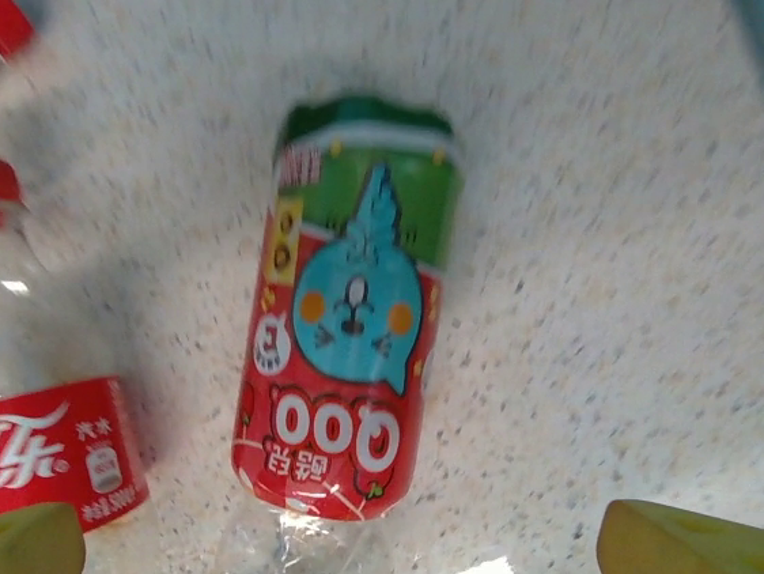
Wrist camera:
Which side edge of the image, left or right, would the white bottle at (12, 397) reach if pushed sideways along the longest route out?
right
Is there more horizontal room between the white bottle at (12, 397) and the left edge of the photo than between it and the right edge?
no
